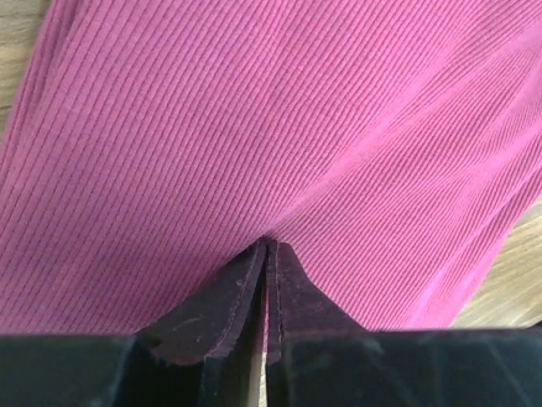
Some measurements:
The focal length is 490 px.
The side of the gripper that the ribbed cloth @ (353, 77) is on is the right.
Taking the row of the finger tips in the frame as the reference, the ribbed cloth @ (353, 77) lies above it.
